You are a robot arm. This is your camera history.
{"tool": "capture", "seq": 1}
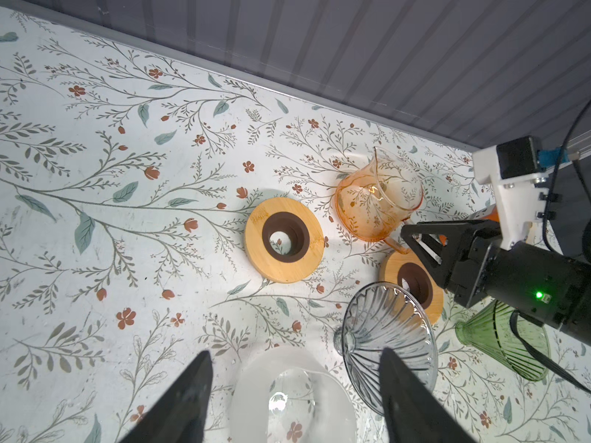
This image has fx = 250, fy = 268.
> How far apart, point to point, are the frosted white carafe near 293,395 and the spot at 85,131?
approx 14.1 inches
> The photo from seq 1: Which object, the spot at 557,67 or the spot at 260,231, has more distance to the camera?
It's the spot at 557,67.
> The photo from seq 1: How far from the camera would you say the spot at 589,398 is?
Its depth is about 16.8 inches.
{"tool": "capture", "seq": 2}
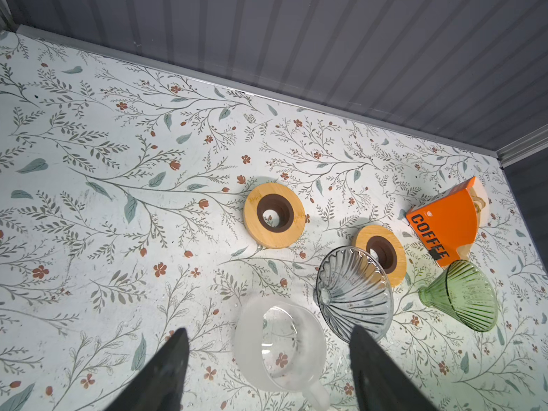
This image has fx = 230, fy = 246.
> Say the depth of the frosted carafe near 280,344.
Roughly 12.6 inches.
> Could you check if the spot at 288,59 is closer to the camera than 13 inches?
No.
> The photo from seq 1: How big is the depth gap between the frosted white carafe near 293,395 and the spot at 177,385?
Estimated 7.5 inches.
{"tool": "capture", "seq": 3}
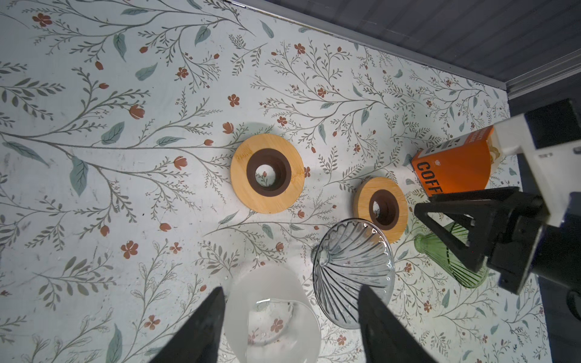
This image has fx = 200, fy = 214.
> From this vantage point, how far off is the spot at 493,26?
Around 16.2 inches.
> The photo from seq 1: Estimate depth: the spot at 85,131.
11.1 inches, roughly.
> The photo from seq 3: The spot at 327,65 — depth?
About 13.9 inches from the camera.
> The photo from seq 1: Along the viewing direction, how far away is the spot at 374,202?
Its depth is about 12.7 inches.
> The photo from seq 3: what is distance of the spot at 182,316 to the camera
Looks like 9.3 inches.
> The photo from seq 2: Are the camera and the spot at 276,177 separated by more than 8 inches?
Yes.
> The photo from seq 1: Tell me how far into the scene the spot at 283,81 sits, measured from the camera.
Looks like 17.8 inches.
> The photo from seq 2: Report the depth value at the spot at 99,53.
15.7 inches or so.
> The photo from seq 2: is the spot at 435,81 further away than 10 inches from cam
Yes.
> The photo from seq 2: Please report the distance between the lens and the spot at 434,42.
Approximately 17.1 inches.
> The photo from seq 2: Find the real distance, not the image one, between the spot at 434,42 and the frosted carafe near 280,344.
About 21.6 inches.
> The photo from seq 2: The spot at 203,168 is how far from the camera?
Around 14.9 inches.
